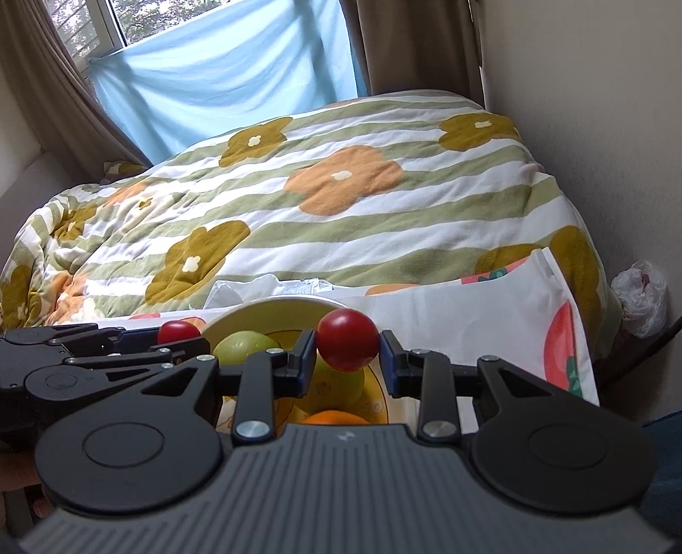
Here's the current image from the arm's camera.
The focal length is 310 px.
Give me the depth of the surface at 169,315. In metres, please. 0.343 metres or so.
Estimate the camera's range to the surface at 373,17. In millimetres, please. 949 millimetres from the camera.
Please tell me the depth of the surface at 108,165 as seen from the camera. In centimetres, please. It's about 137.9 centimetres away.
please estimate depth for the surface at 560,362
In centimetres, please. 17.8 centimetres, roughly.
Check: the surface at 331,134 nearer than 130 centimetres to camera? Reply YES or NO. YES
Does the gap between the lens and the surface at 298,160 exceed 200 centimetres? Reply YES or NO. NO
